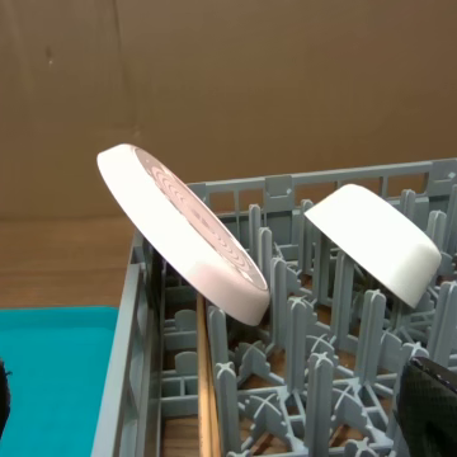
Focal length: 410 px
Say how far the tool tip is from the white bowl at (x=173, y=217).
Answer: 16.2 centimetres
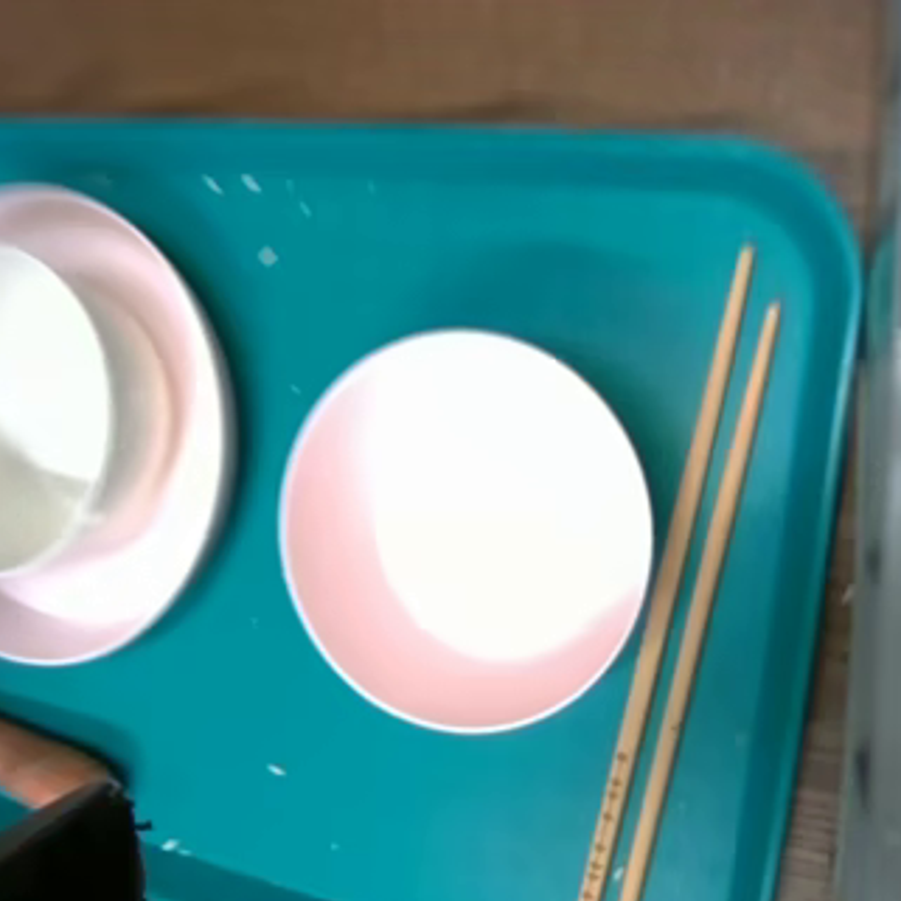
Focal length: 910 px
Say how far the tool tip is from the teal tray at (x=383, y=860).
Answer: 27.3 centimetres
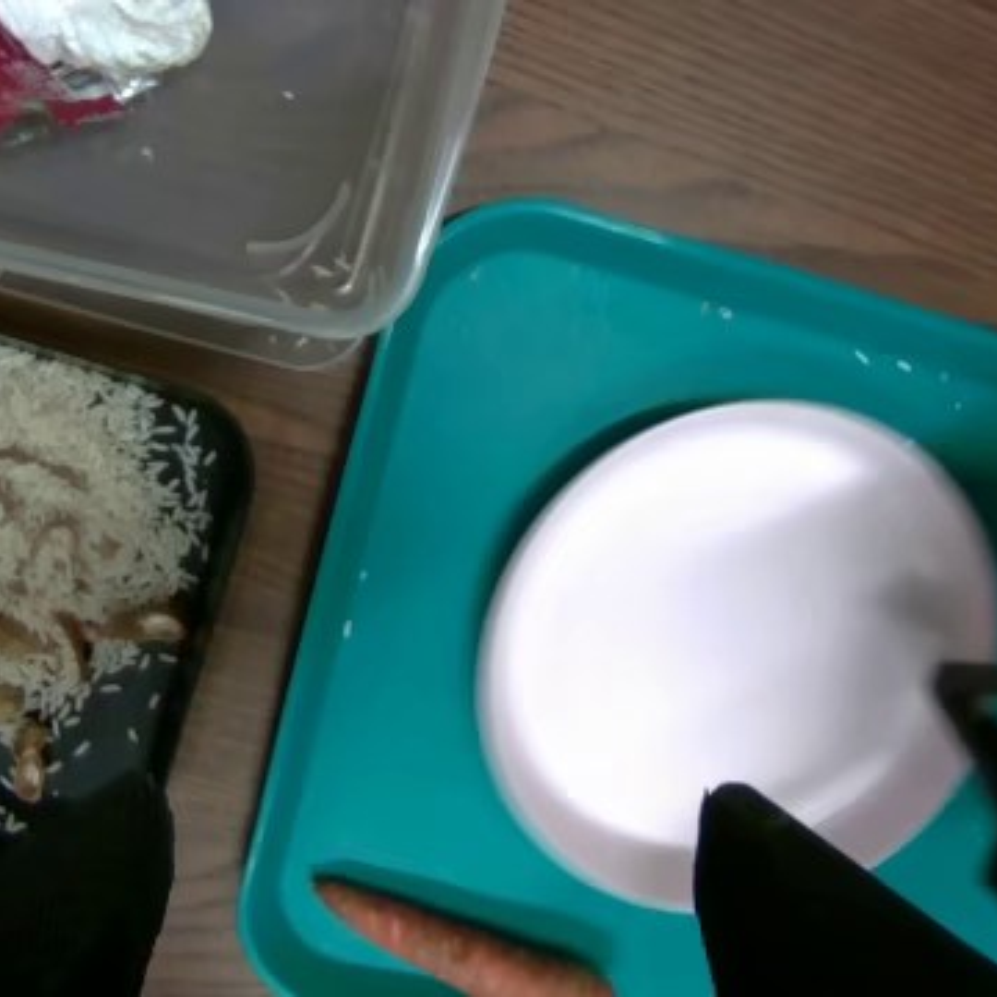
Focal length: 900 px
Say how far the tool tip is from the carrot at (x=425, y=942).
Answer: 27.2 centimetres
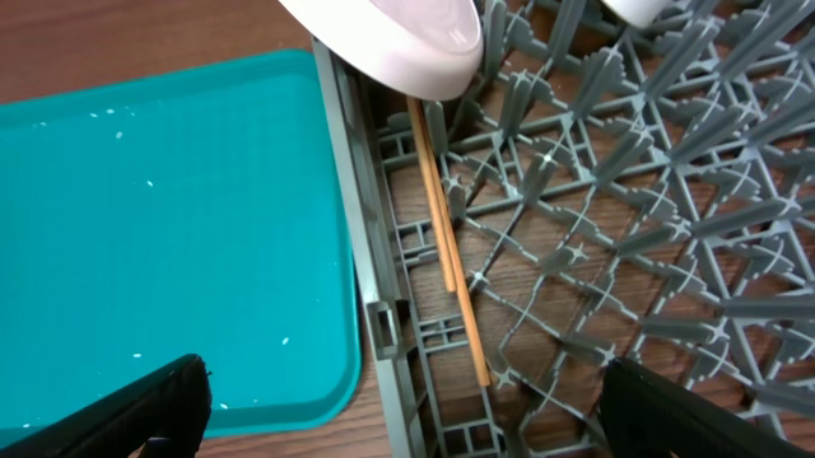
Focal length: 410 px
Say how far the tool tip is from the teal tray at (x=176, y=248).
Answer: 31.6 centimetres
